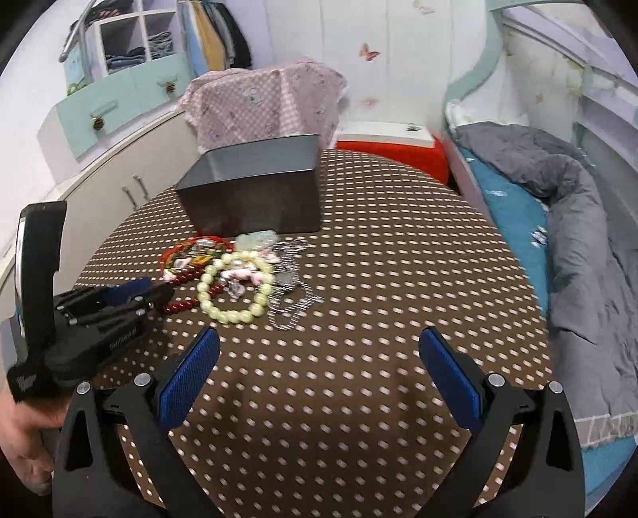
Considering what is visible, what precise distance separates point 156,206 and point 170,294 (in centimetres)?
20.9

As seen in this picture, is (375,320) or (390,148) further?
(390,148)

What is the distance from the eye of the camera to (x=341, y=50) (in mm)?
1090

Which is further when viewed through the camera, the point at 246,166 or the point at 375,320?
the point at 246,166

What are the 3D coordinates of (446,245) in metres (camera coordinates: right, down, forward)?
(0.123, -0.014, 0.213)

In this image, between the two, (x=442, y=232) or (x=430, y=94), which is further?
(x=430, y=94)

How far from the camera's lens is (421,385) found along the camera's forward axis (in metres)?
0.133

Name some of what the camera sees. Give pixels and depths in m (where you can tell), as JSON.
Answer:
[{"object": "cream pearl bracelet", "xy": [235, 287]}, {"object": "polka-dot tablecloth", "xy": [398, 279], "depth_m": 0.193}, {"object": "open grey box", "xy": [255, 195], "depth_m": 0.210}, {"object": "silver chain", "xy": [291, 295]}]

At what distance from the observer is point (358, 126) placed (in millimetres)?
1351

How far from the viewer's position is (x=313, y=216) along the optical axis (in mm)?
227

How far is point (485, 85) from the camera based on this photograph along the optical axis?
0.967 m

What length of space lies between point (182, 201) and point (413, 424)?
26.9 cm

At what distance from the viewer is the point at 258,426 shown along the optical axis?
4.88 inches

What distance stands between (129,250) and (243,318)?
0.216 meters

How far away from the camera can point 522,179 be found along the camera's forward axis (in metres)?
0.721

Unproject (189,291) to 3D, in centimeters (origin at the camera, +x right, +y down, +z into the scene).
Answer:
(-11.8, 2.9, 20.3)

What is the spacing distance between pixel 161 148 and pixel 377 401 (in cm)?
104.7

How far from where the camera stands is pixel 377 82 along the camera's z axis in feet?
3.969
